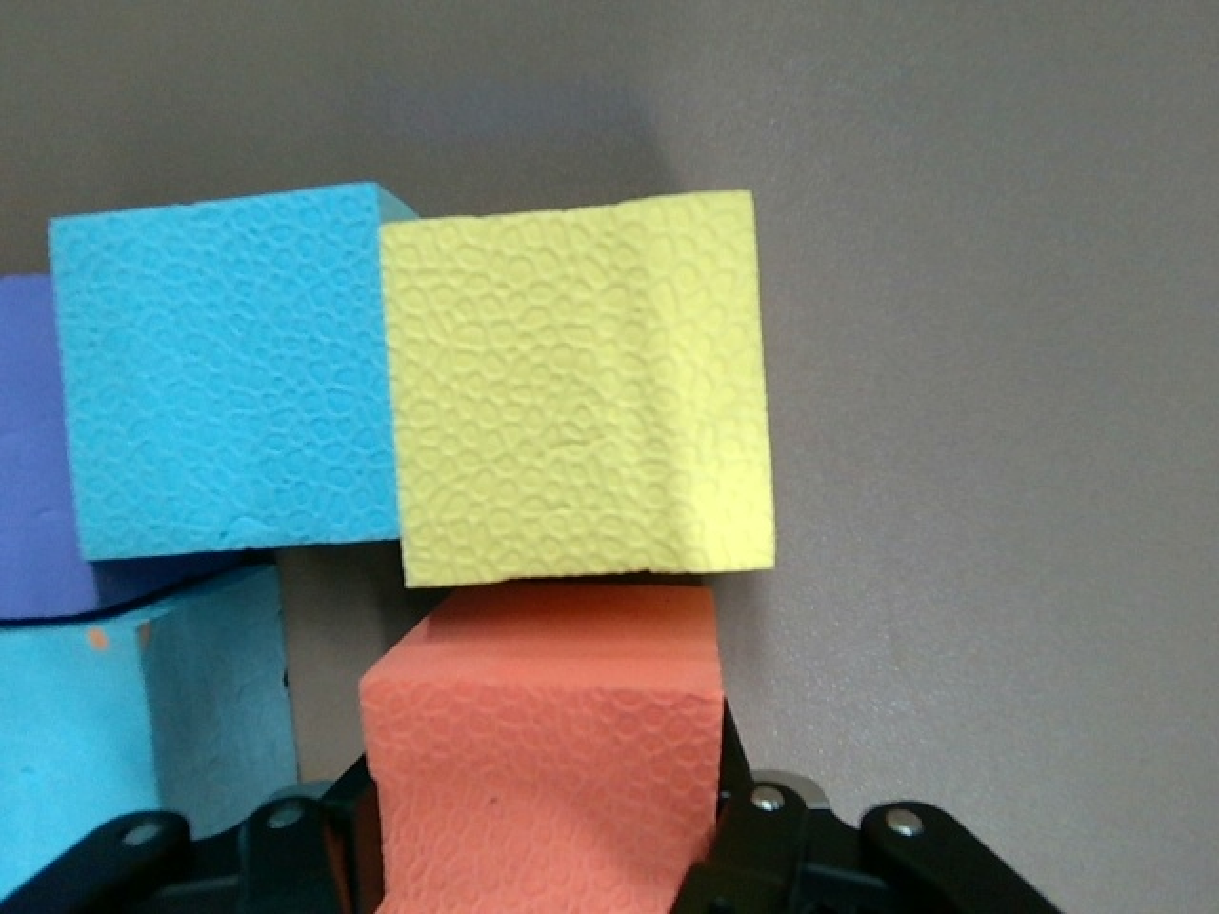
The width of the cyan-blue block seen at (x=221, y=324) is 54 mm.
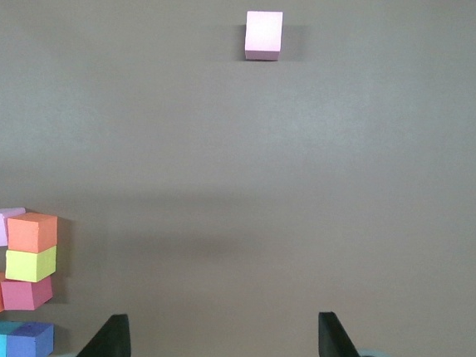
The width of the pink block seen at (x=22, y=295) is 56 mm.
